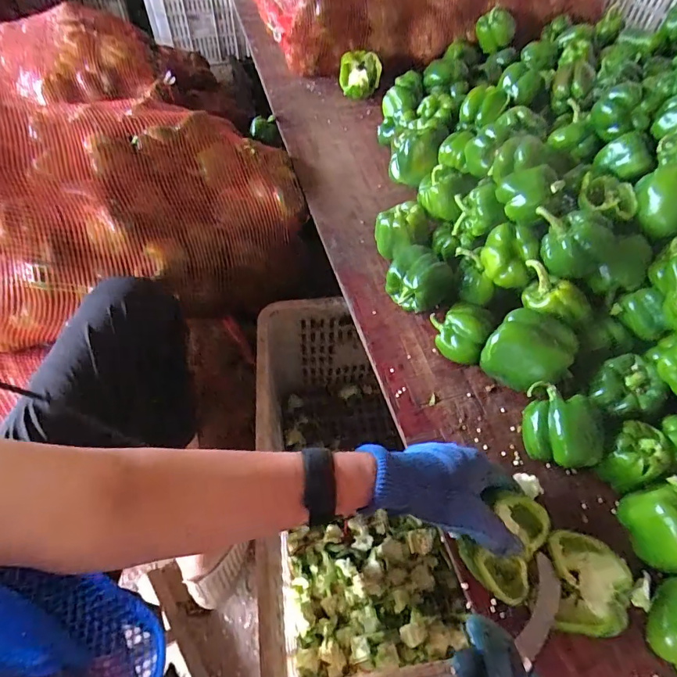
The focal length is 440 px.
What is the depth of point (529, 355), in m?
0.484
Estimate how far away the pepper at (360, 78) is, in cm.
90.7
